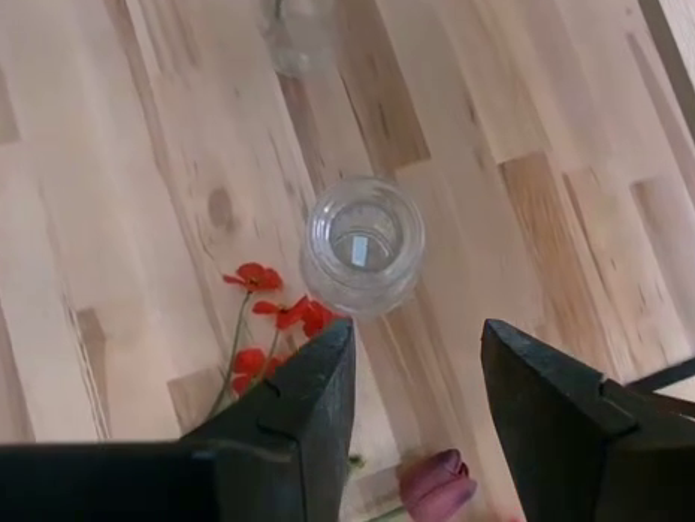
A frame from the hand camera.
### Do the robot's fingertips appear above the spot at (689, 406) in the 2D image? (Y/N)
Y

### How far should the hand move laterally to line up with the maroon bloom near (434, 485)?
right: 22 mm

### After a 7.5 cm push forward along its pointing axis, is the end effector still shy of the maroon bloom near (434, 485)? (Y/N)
Y

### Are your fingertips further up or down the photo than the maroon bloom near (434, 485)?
up

